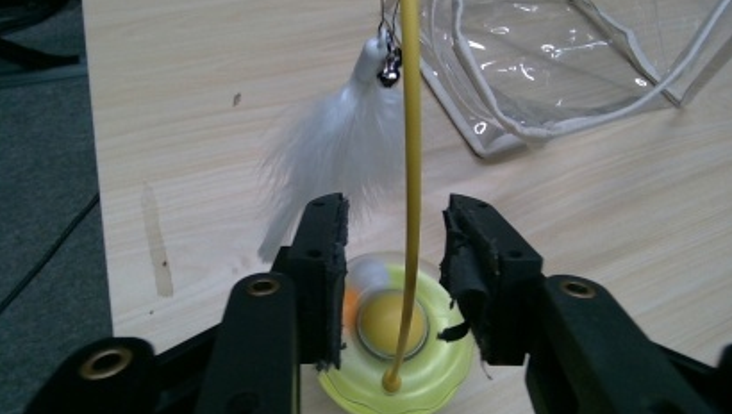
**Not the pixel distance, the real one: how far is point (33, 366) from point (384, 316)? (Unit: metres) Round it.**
0.91 metres

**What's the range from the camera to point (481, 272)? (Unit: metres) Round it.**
0.09 metres

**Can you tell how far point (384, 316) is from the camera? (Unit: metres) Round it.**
0.20 metres

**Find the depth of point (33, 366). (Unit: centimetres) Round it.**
75 centimetres

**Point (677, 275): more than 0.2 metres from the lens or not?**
yep

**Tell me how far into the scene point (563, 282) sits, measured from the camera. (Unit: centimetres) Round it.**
7 centimetres

